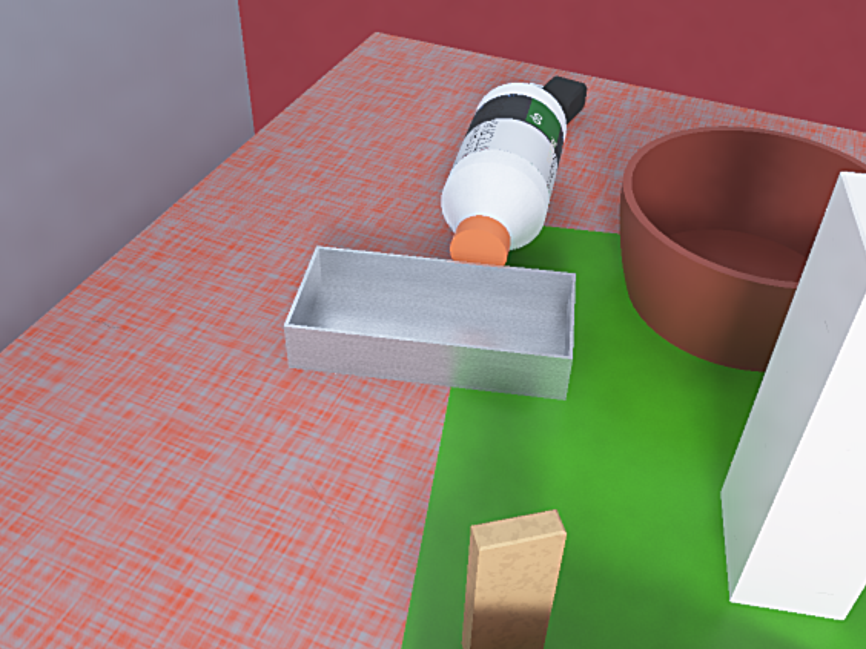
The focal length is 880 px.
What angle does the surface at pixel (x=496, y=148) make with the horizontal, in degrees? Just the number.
5
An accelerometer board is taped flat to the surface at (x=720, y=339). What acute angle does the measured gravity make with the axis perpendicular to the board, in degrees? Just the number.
76
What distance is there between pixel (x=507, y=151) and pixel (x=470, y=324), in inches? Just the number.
3.9
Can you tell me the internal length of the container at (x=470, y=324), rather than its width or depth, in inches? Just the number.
5.2
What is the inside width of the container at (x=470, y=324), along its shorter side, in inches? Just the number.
2.4
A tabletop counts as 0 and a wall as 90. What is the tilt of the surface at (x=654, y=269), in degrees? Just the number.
83
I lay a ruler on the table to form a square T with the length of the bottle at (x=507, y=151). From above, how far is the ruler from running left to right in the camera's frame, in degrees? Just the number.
12
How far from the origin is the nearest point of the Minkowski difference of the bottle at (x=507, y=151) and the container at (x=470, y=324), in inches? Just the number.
0.2
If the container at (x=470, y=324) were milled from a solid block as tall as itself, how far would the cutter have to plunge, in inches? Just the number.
1.0
